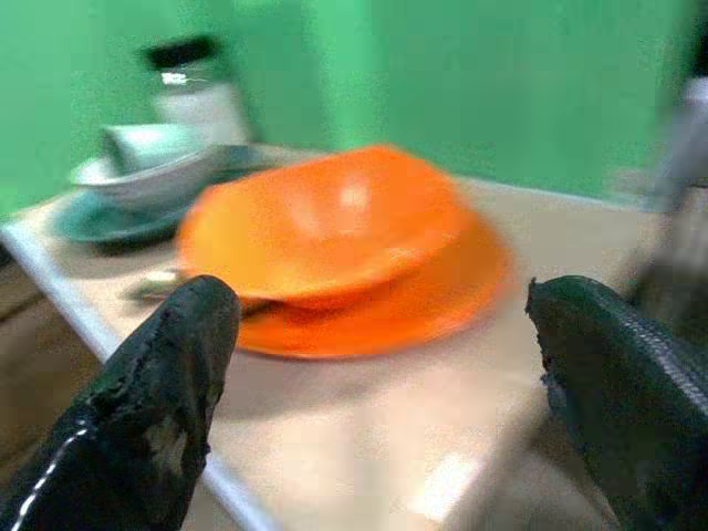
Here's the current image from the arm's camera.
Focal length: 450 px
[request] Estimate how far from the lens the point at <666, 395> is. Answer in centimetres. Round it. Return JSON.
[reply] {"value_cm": 6}
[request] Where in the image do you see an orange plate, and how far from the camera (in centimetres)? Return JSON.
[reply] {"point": [441, 299], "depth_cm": 27}
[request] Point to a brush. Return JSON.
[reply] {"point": null}
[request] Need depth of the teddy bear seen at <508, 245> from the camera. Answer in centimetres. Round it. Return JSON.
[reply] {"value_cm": null}
